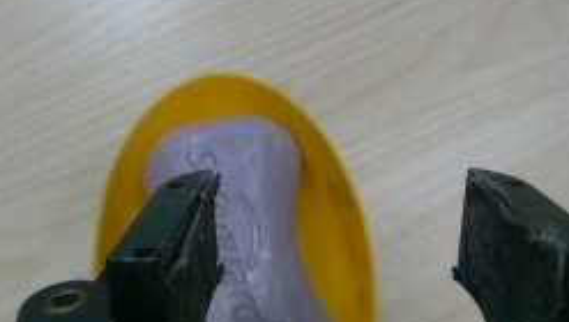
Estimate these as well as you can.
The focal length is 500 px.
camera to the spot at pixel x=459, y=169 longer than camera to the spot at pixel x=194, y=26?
no
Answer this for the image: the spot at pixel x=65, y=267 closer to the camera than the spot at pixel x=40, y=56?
yes
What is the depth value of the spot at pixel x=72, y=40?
~10 inches
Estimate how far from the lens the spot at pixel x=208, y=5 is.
~10 inches
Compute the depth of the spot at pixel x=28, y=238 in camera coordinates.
~9 inches
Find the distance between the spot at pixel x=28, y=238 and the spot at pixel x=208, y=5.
~6 inches
